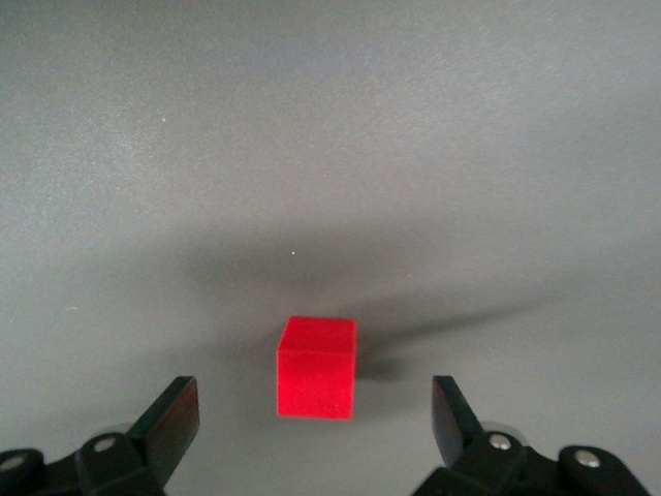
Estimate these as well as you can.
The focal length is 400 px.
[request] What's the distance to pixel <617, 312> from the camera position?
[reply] 19.8 cm
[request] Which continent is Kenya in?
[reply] Kenya is in Africa.
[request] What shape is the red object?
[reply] A cube
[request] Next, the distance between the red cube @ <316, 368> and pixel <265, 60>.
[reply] 13.8 cm
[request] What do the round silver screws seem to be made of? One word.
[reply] Metal
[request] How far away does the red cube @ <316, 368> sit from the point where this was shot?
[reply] 17.3 cm
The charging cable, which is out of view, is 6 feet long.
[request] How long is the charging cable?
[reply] The charging cable is 6 feet long.
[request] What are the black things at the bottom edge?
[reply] They are the fingers of a gripper.
